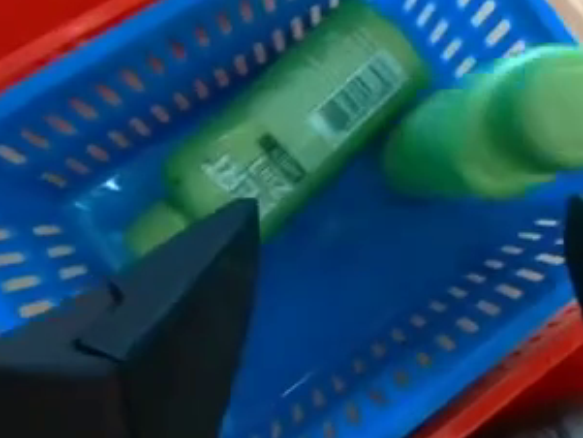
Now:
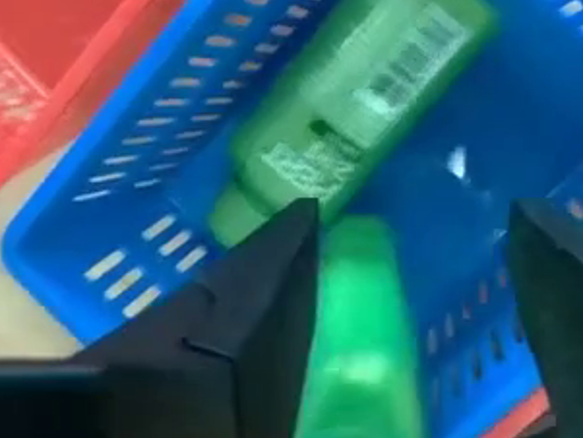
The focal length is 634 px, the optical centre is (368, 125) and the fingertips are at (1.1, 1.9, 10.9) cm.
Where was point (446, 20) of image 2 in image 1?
[393, 64]
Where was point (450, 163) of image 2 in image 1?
[359, 223]
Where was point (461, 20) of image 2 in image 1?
[404, 67]
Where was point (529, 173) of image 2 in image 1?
[430, 244]
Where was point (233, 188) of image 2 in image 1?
[157, 204]
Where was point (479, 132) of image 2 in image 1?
[390, 198]
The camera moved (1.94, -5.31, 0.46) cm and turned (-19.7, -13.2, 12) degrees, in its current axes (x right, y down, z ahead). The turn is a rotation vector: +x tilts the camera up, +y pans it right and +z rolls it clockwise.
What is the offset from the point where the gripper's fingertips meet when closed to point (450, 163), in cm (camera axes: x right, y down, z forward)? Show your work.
Match in image 1: (359, 223)
Lens distortion: small
Corrected for the turn = (359, 223) rotated by (19.7, 13.2, -12) degrees = (506, -13)
Shift in y = -13 − 163 = -176 px
Pixels from centre = -13 − 125 = -138 px
Depth = (focal length × move down − pixels from centre × move ahead) ÷ shift = (634 × (-5.31) − (-138) × 0.46) ÷ (-176) = (-3366.54 − (-63.48)) ÷ (-176) = -3303.06 ÷ (-176) = 18.8 cm
Right of the camera = (x − centre x) × depth ÷ focal length = (450 − 368) × 18.8 ÷ 634 = 2.4 cm
Down from the camera = (y − centre y) × depth ÷ focal length = (163 − 125) × 18.8 ÷ 634 = 1.1 cm
Offset = (right, down, depth) − fingertips = (2.4, 1.1, 18.8) − (1.1, 1.9, 10.9) = (1.3, -0.8, 7.9) cm
Between the fingers? no
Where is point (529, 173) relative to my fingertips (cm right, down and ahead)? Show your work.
Match in image 1: (430, 244)
Lens distortion: small
Corrected for the turn = (430, 244) rotated by (19.7, 13.2, -12) degrees = (585, -8)
Shift in y = -8 − 173 = -181 px
Pixels from centre = -8 − 125 = -133 px
Depth = (focal length × move down − pixels from centre × move ahead) ÷ shift = (634 × (-5.31) − (-133) × 0.46) ÷ (-181) = (-3366.54 − (-61.18)) ÷ (-181) = -3305.36 ÷ (-181) = 18.3 cm
Right of the camera = (x − centre x) × depth ÷ focal length = (529 − 368) × 18.3 ÷ 634 = 4.6 cm
Down from the camera = (y − centre y) × depth ÷ focal length = (173 − 125) × 18.3 ÷ 634 = 1.4 cm
Offset = (right, down, depth) − fingertips = (4.6, 1.4, 18.3) − (1.1, 1.9, 10.9) = (3.5, -0.5, 7.4) cm
Between the fingers? no
